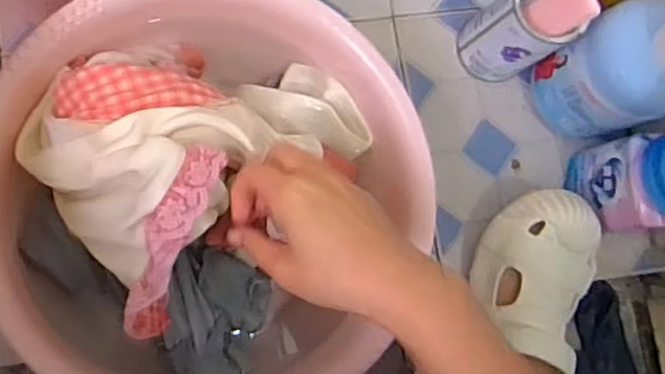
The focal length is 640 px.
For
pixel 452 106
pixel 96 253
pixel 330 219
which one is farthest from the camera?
pixel 452 106

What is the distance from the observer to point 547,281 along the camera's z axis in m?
0.633

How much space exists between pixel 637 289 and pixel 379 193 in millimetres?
455

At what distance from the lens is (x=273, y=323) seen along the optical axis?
0.569 meters

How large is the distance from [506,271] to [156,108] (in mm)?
363

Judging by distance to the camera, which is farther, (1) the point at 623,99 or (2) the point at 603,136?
(2) the point at 603,136

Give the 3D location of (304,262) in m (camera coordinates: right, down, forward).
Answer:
(-0.019, 0.045, 0.393)

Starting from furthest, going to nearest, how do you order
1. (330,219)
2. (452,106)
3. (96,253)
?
(452,106), (96,253), (330,219)

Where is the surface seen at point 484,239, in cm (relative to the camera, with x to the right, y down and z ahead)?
(13.8, 5.0, 66.4)

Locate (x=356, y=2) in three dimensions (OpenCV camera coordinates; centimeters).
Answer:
(2.0, -19.3, 69.6)

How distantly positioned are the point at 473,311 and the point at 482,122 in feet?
1.170

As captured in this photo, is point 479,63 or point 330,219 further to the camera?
point 479,63

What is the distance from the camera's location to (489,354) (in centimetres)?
37.7

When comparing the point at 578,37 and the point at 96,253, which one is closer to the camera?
the point at 96,253

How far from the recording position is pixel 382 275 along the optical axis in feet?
1.263

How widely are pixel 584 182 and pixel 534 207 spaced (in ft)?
0.280

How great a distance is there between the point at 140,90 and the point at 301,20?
0.534 feet

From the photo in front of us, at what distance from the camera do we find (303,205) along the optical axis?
397 millimetres

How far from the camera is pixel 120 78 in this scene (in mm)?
450

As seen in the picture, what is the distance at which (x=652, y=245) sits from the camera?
73.9cm

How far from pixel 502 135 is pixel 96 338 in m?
0.451

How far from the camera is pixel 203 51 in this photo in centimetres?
58.8

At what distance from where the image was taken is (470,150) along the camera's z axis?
698 mm
